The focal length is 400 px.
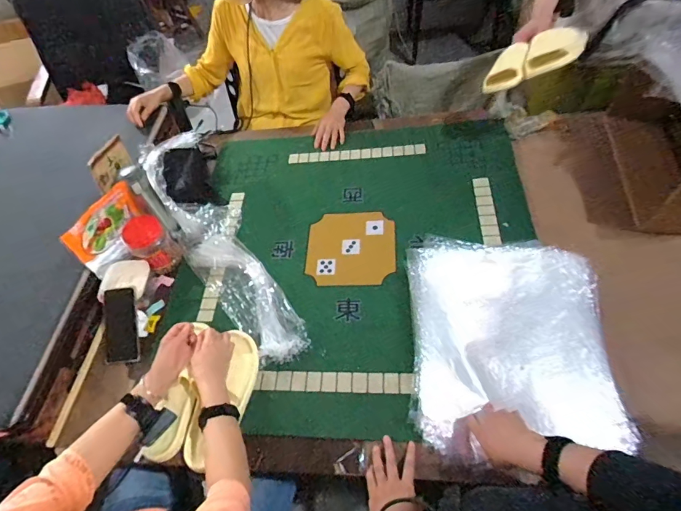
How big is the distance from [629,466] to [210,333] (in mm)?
667

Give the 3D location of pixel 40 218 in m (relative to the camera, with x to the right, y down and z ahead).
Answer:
(-0.778, -0.095, 1.033)

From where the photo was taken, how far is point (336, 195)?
3.499ft

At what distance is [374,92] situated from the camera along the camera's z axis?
1.316 meters

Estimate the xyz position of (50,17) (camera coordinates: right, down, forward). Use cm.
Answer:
(-104.1, -85.4, 142.8)

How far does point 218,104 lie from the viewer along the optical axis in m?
2.124

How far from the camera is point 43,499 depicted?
56.6 centimetres

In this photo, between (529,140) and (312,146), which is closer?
(529,140)

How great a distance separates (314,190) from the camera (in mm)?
1084

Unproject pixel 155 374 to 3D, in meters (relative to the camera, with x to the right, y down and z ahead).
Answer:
(-0.351, 0.224, 0.757)

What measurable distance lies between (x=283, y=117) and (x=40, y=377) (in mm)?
905

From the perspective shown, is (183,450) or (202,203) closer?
(183,450)

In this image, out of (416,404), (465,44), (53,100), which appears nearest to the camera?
(416,404)

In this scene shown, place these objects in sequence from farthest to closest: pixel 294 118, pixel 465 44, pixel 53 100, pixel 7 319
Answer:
pixel 465 44, pixel 53 100, pixel 294 118, pixel 7 319

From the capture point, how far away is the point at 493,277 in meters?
0.791

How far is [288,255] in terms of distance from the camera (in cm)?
95.0

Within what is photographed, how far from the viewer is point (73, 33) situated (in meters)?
1.476

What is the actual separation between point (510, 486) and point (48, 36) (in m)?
1.919

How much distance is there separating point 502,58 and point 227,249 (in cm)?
78.0

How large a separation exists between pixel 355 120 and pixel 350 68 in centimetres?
16.0

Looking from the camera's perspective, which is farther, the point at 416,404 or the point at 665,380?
the point at 665,380

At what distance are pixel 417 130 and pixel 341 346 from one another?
2.009ft

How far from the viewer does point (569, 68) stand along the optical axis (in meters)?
1.118
